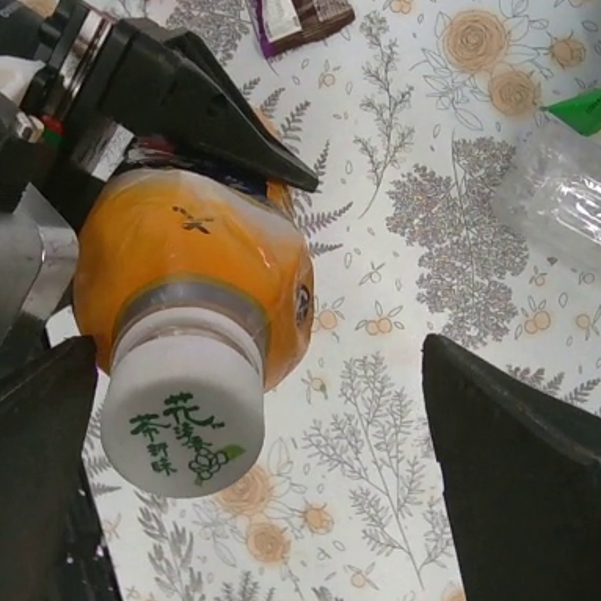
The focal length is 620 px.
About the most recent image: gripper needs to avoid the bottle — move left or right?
right
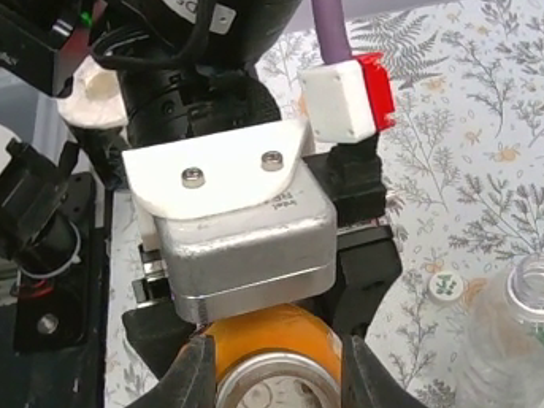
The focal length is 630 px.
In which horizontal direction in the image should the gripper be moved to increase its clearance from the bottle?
left
